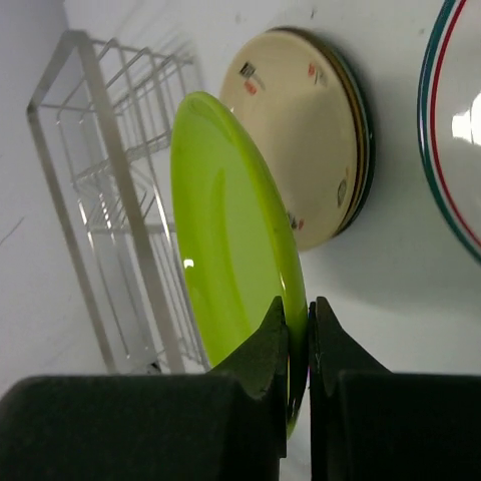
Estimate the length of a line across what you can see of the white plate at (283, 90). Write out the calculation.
Real size ≈ 14.0 cm
Edge pixels: (253, 39), (345, 214)
Size in the image = √((345 − 253)² + (214 − 39)²) = 198 px
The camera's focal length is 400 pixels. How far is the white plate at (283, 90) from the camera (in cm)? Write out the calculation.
Depth = focal length × real size ÷ size in the image = 400 × 14.0 ÷ 198 = 28.3 cm
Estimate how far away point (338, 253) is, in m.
0.311
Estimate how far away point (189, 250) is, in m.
0.249
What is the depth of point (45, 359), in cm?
74.9
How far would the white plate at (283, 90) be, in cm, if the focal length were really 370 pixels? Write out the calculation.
Depth = focal length × real size ÷ size in the image = 370 × 14.0 ÷ 198 = 26.2 cm
